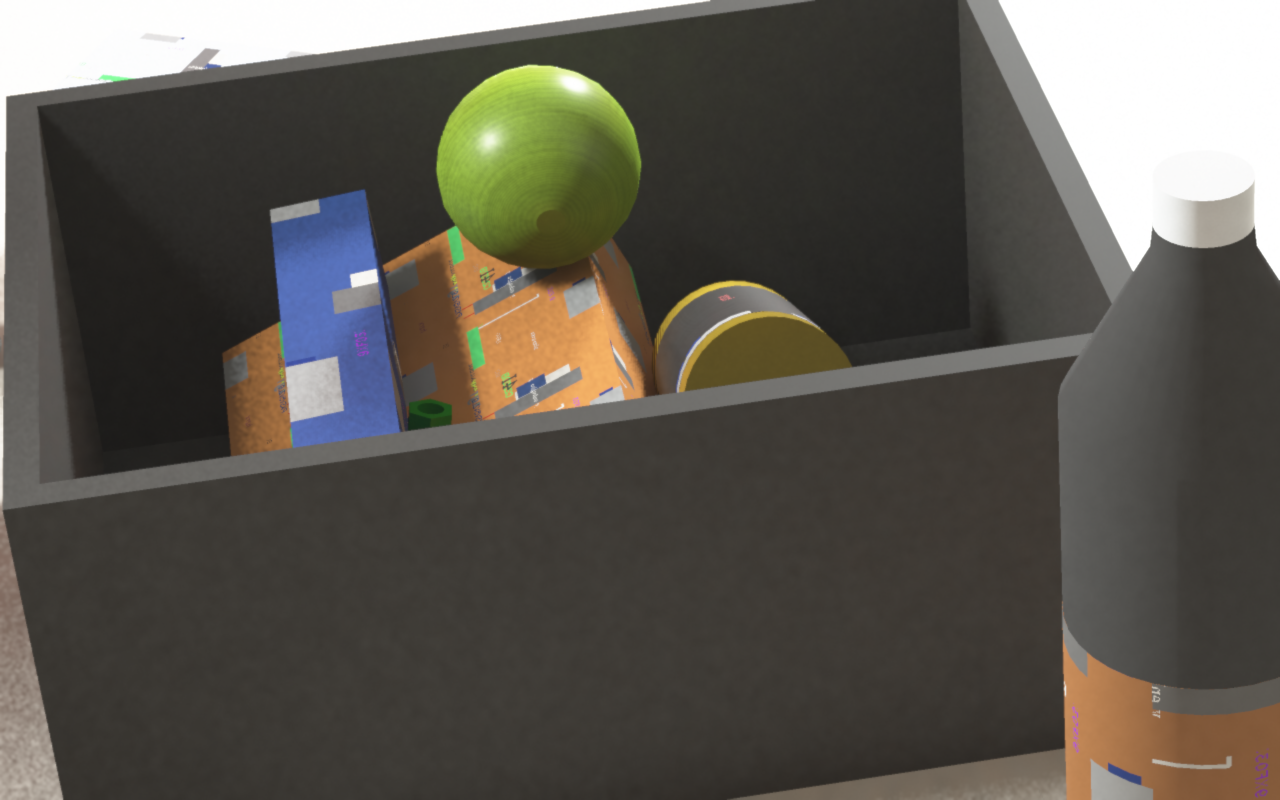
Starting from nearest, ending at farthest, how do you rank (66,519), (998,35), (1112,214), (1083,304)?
(66,519) < (1083,304) < (998,35) < (1112,214)

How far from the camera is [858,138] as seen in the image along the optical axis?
5.103 ft

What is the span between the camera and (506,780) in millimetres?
1344

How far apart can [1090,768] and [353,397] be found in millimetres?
322

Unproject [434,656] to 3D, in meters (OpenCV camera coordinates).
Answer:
(-0.072, 0.090, 1.311)

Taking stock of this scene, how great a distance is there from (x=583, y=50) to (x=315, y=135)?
0.375 ft

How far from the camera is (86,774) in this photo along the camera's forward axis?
1.317 meters

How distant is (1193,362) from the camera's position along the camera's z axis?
1.100 metres

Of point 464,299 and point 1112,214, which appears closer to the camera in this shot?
point 464,299

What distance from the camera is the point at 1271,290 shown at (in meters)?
1.107

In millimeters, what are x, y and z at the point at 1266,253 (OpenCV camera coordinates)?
(276, -65, 1651)

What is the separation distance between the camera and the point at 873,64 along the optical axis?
1.538m

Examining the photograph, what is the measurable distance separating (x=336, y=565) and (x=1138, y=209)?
0.543 m

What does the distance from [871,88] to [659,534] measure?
12.43 inches

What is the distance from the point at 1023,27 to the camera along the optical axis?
1.847 metres

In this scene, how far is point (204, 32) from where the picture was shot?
1914 millimetres

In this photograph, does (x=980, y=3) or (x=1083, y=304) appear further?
(x=980, y=3)
